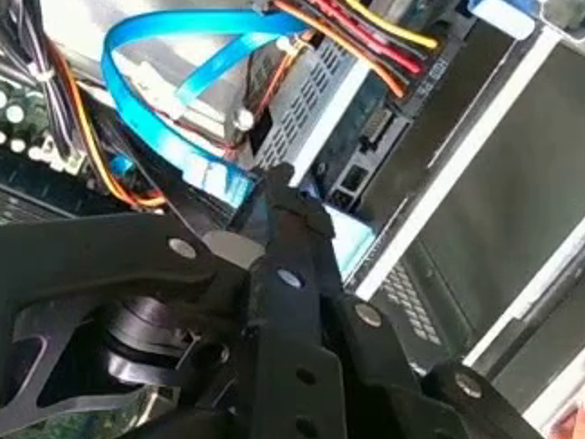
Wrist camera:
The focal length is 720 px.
- does point [434, 392] sit further than 2 inches away from the lens
True or false?
- True
- At what distance from the camera does point [26, 67] appear?
- Approximately 11 inches
- Measure the straight-line distance from point [482, 46] to point [26, 67].
- Approximately 7 inches
- Is point [71, 98] nearer to the camera than point [309, 273], or the other way round?
- Point [309, 273]
- How far apart, point to point, are point [434, 392] and point [71, 98]?
- Approximately 8 inches
- Which of these two is further from the camera: point [482, 46], point [56, 147]?
- Point [56, 147]
- How far is point [248, 130] from point [56, 147]?
- Approximately 3 inches
